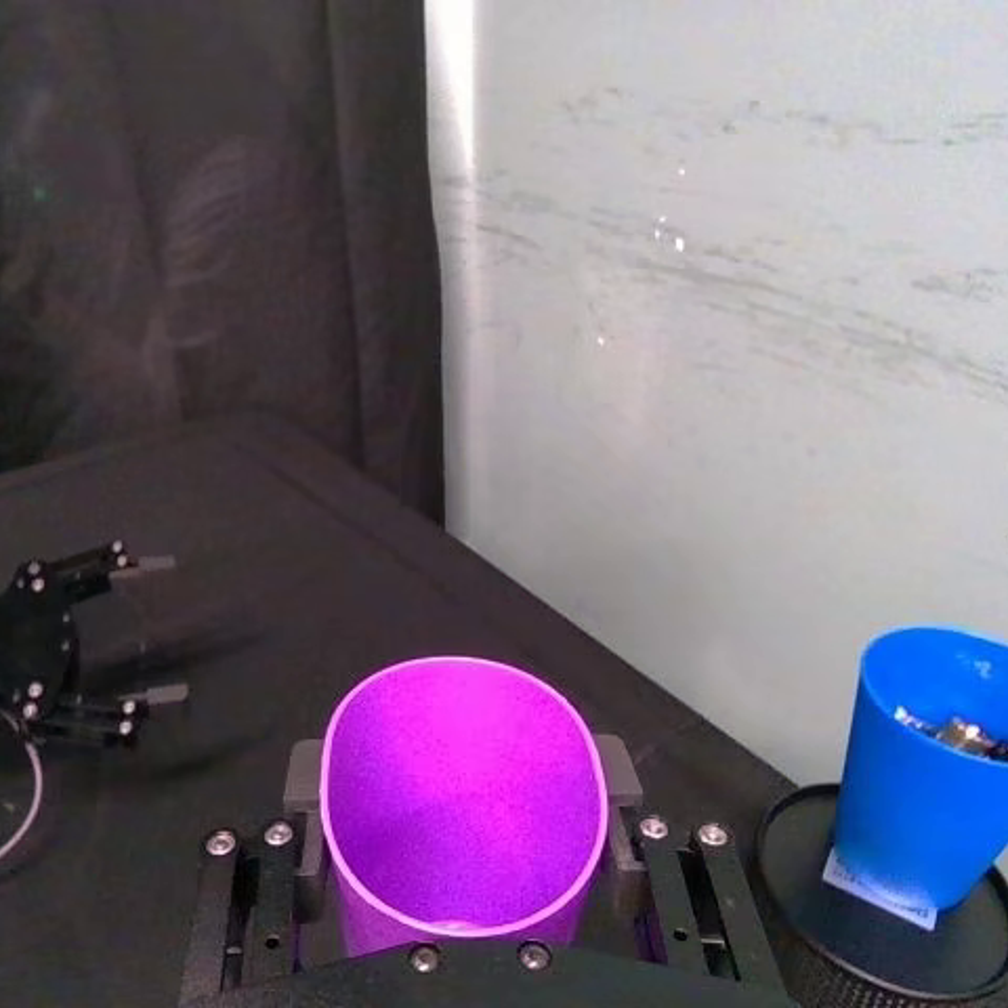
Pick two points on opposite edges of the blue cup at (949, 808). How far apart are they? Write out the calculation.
True size ≈ 9.1 cm
Edge pixels: (934, 906), (977, 639)
Size in the image = √((977 − 934)² + (906 − 639)²) = 270 px
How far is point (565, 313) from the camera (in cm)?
87.3
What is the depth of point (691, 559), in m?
0.823
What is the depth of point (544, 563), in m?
1.047
